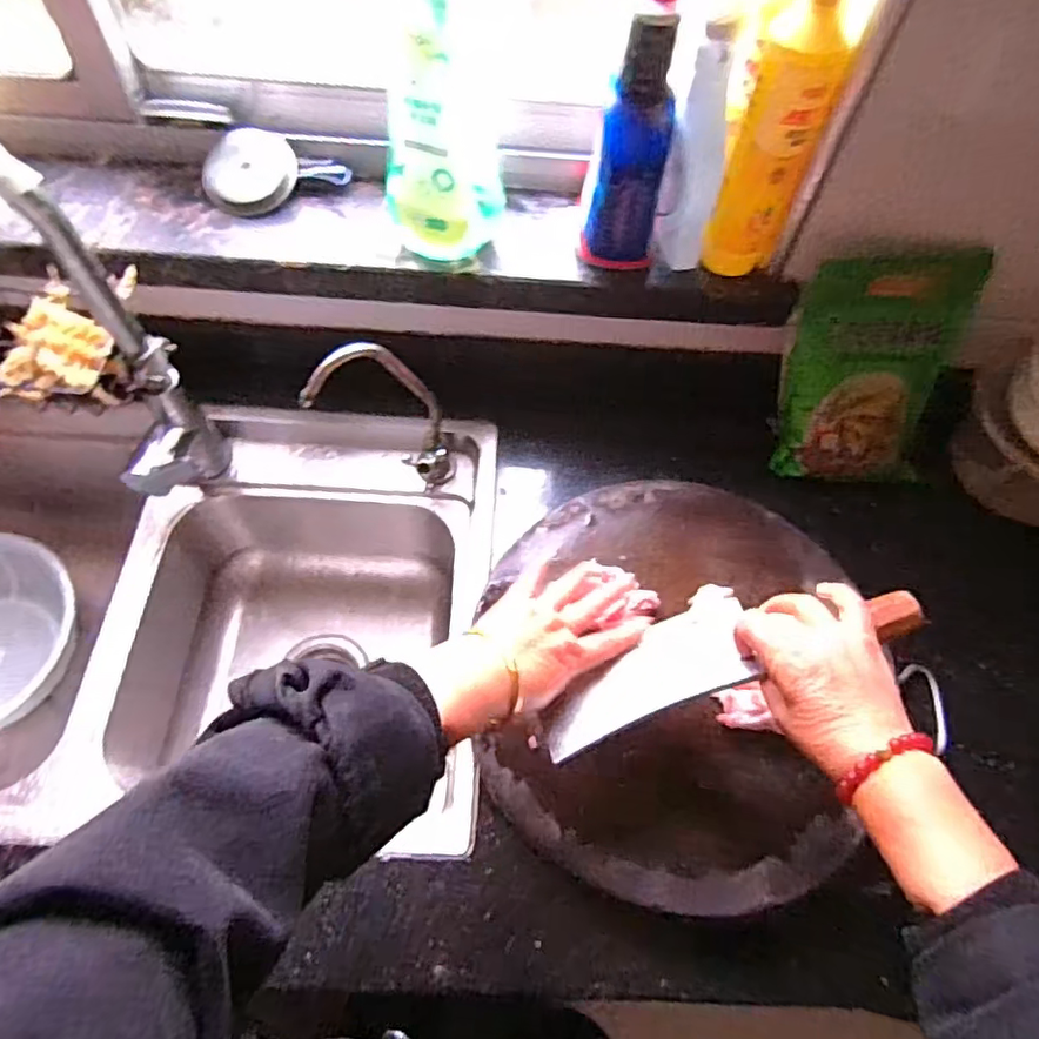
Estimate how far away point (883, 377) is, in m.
0.686
